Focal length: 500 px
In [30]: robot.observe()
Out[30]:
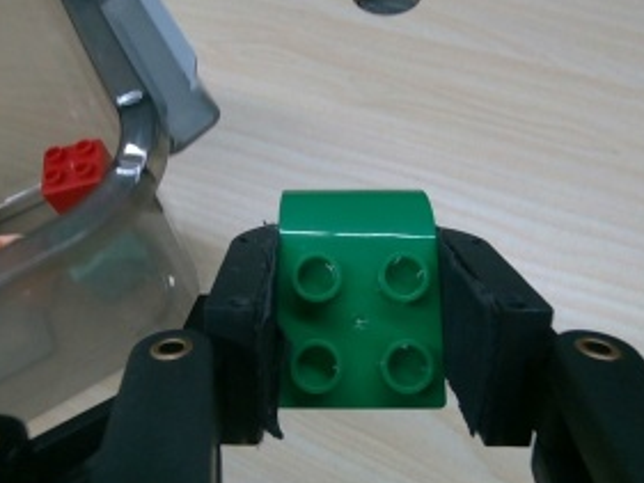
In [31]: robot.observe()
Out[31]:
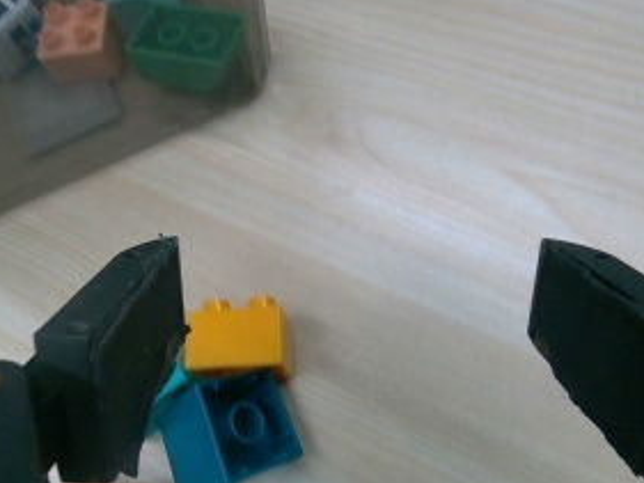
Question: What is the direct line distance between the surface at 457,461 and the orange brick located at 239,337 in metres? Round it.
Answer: Somewhere around 0.08 m.

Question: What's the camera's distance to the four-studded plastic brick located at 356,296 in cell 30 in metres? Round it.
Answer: Roughly 0.10 m from the viewpoint.

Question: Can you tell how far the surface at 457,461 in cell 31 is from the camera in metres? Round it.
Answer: About 0.17 m.

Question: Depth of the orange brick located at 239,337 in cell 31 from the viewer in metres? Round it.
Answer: Approximately 0.16 m.

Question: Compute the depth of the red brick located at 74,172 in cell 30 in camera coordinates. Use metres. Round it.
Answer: The camera is 0.26 m from the red brick located at 74,172 in cell 30.

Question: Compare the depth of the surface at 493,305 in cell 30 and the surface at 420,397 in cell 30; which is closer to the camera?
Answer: The surface at 493,305 in cell 30 is the nearer one.

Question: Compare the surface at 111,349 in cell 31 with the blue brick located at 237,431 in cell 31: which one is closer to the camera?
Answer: The closer one is the surface at 111,349 in cell 31.

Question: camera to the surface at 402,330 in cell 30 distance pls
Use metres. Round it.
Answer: The depth is 0.10 m.

